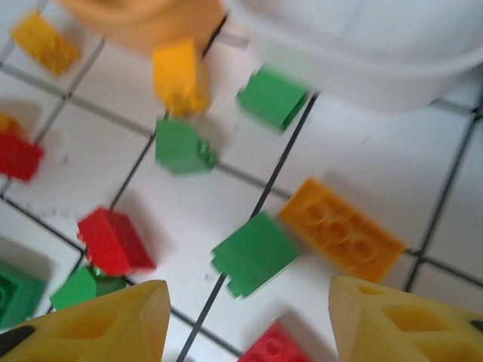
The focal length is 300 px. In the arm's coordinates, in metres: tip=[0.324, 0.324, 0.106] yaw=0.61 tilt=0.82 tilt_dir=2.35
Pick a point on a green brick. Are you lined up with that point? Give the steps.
Green brick: pixel (257, 250)
Where the gripper would land if lowered vertically: (275, 291)
Gap right in the picture ≈ -0.006 m
Gap up in the picture ≈ 0.020 m
Picture right, in the arm's axes = (cos(yaw), sin(yaw)) = (cos(0.61), sin(0.61)) = (0.820, 0.573)
Picture up, in the arm's axes = (-sin(yaw), cos(yaw)) = (-0.573, 0.820)
Move = gap right × picture right + gap up × picture up = -0.006 × (0.820, 0.573) + 0.020 × (-0.573, 0.820) = (-0.016, 0.013) m
New position = tip + move = (0.324, 0.324) + (-0.016, 0.013) = (0.308, 0.337) m
Distance to move = √((-0.016)² + 0.013²) = 0.021 m
Lined up (within 0.02 m)? 0.021 ≥ 0.02, so no
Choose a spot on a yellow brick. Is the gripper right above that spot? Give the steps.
Yellow brick: pixel (34, 35)
Where the gripper would land if lowered vertically: (275, 291)
Gap right in the picture ≈ -0.187 m
Gap up in the picture ≈ 0.202 m
Picture right, in the arm's axes = (cos(yaw), sin(yaw)) = (cos(0.61), sin(0.61)) = (0.820, 0.573)
Picture up, in the arm's axes = (-sin(yaw), cos(yaw)) = (-0.573, 0.820)
Move = gap right × picture right + gap up × picture up = -0.187 × (0.820, 0.573) + 0.202 × (-0.573, 0.820) = (-0.269, 0.058) m
New position = tip + move = (0.324, 0.324) + (-0.269, 0.058) = (0.055, 0.382) m
Distance to move = √((-0.269)² + 0.058²) = 0.275 m
Lined up (within 0.02 m)? 0.275 ≥ 0.02, so no
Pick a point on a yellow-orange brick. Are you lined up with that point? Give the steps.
Yellow-orange brick: pixel (337, 230)
Where the gripper would land if lowered vertically: (275, 291)
Gap right in the picture ≈ 0.038 m
Gap up in the picture ≈ 0.032 m
Picture right, in the arm's axes = (cos(yaw), sin(yaw)) = (cos(0.61), sin(0.61)) = (0.820, 0.573)
Picture up, in the arm's axes = (-sin(yaw), cos(yaw)) = (-0.573, 0.820)
Move = gap right × picture right + gap up × picture up = 0.038 × (0.820, 0.573) + 0.032 × (-0.573, 0.820) = (0.013, 0.048) m
New position = tip + move = (0.324, 0.324) + (0.013, 0.048) = (0.337, 0.372) m
Distance to move = √(0.013² + 0.048²) = 0.050 m
Lined up (within 0.02 m)? 0.050 ≥ 0.02, so no
